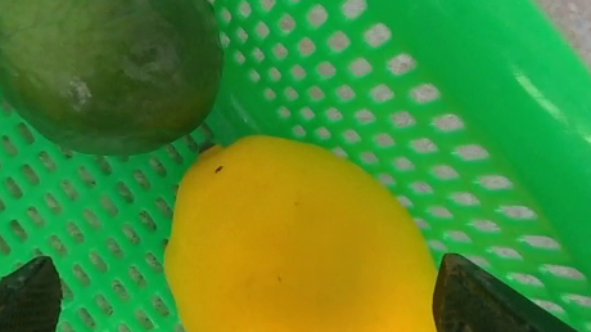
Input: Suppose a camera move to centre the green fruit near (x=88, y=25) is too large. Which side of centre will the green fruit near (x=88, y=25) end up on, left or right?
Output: Right
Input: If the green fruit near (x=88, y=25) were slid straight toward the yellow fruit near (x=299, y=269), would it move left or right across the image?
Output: Right
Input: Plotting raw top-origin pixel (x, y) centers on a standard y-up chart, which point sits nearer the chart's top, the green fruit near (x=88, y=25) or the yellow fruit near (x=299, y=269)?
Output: The yellow fruit
